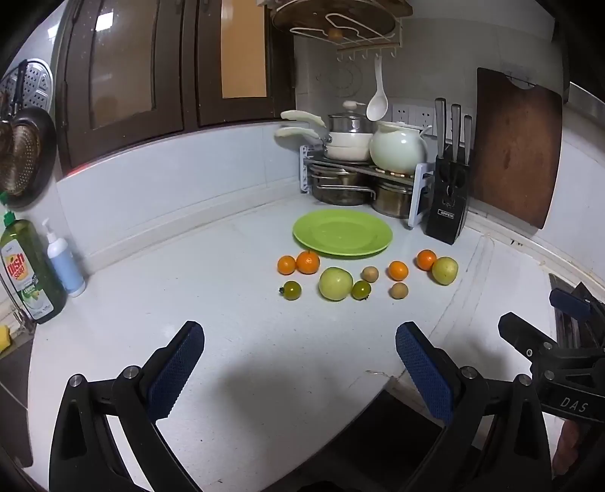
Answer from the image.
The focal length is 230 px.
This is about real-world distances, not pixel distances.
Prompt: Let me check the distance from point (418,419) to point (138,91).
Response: Straight line: 84.8cm.

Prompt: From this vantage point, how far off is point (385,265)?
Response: Point (385,265) sits about 41.9cm away.

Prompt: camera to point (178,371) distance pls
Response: Close to 7.6cm.

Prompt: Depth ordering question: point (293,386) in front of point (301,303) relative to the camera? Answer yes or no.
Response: Yes.

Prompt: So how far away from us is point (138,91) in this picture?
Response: Looks like 37.4cm.

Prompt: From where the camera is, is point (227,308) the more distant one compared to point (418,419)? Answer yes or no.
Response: Yes.

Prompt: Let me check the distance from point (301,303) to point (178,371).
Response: Around 27.2cm, point to point.

